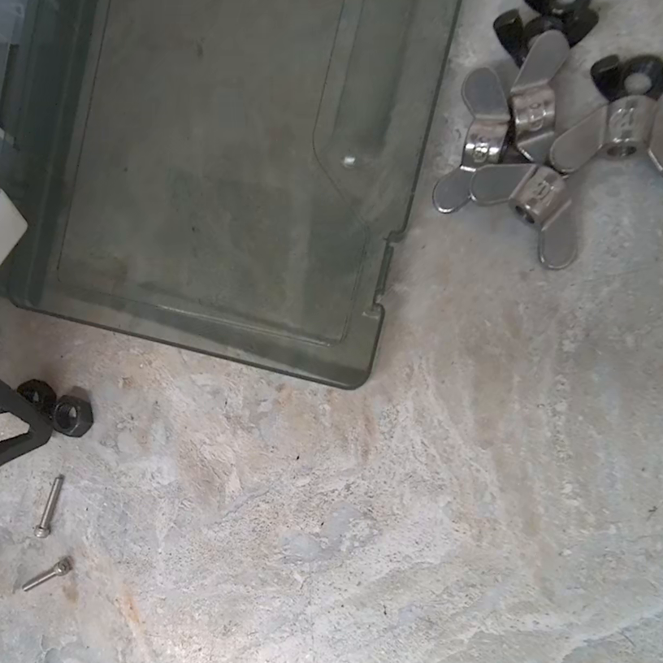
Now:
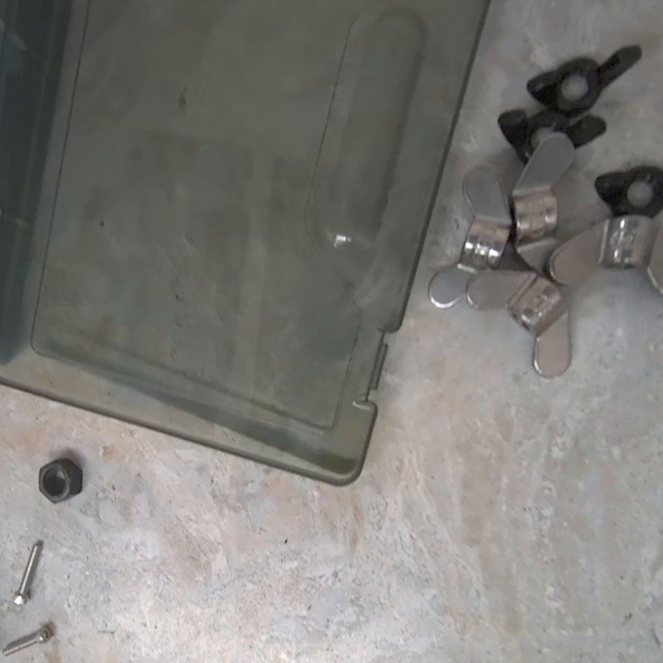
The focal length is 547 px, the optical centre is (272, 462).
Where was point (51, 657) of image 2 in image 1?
[69, 592]
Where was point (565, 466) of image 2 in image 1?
[577, 359]
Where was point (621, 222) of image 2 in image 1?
[620, 105]
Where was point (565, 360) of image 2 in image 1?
[572, 252]
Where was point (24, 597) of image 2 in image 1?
[45, 532]
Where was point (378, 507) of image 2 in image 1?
[389, 416]
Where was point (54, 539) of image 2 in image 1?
[75, 472]
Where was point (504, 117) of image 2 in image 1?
[498, 21]
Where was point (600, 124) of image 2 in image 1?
[593, 17]
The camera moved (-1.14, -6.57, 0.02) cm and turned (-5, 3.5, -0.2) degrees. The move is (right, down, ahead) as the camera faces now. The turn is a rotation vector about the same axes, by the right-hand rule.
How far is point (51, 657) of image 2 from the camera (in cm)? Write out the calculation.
Match in image 1: (69, 592)
Lens distortion: small, but non-square pixels can throw off triangulation
Depth ~ 33.2 cm
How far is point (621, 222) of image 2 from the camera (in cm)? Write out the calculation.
Match in image 1: (620, 105)
Lens distortion: small, but non-square pixels can throw off triangulation
Depth ~ 21.8 cm
